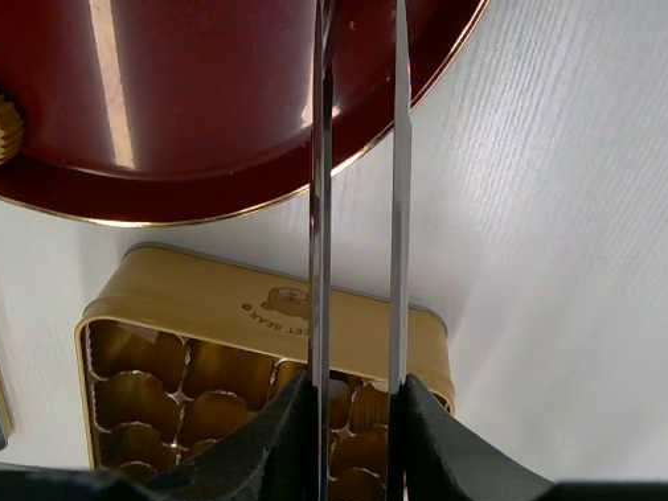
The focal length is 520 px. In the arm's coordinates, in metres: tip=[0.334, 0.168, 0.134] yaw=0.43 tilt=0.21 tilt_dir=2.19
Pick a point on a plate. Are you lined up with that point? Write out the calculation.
Plate: at (207, 119)
Going straight down, the gripper lands at: (370, 198)
Offset right in the image ≈ -0.070 m
Offset up in the image ≈ 0.037 m
Image right, in the arm's axes = (cos(yaw), sin(yaw)) = (cos(0.43), sin(0.43)) = (0.909, 0.417)
Image up, in the arm's axes = (-sin(yaw), cos(yaw)) = (-0.417, 0.909)
Move = offset right × image right + offset up × image up = -0.070 × (0.909, 0.417) + 0.037 × (-0.417, 0.909) = (-0.079, 0.004) m
Target = tip + move = (0.334, 0.168) + (-0.079, 0.004) = (0.255, 0.172) m
Length of the move = √((-0.079)² + 0.004²) = 0.079 m
Lined up (within 0.02 m)? 0.079 ≥ 0.02, so no
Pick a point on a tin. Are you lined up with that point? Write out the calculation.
Tin: at (273, 319)
Going straight down, the gripper lands at: (370, 198)
Offset right in the image ≈ -0.045 m
Offset up in the image ≈ -0.047 m
Image right, in the arm's axes = (cos(yaw), sin(yaw)) = (cos(0.43), sin(0.43)) = (0.909, 0.417)
Image up, in the arm's axes = (-sin(yaw), cos(yaw)) = (-0.417, 0.909)
Move = offset right × image right + offset up × image up = -0.045 × (0.909, 0.417) + (-0.047) × (-0.417, 0.909) = (-0.021, -0.061) m
Target = tip + move = (0.334, 0.168) + (-0.021, -0.061) = (0.313, 0.107) m
Length of the move = √((-0.021)² + (-0.061)²) = 0.065 m
Lined up (within 0.02 m)? 0.065 ≥ 0.02, so no
